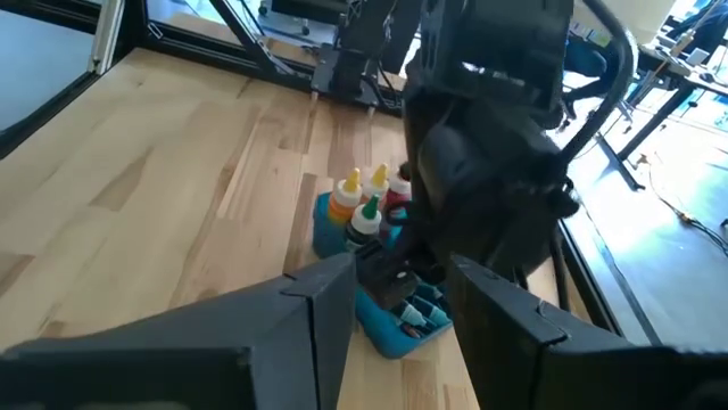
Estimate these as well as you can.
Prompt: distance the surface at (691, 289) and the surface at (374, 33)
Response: about 2.4 metres

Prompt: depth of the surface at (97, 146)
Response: about 0.4 metres

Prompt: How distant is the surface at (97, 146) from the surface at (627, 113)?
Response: about 4.0 metres

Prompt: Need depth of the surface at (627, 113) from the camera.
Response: about 3.3 metres

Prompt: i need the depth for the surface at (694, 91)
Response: about 2.4 metres

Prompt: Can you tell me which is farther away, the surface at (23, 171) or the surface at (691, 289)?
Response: the surface at (691, 289)

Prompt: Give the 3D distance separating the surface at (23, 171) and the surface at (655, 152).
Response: about 4.1 metres

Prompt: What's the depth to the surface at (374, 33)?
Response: about 0.6 metres

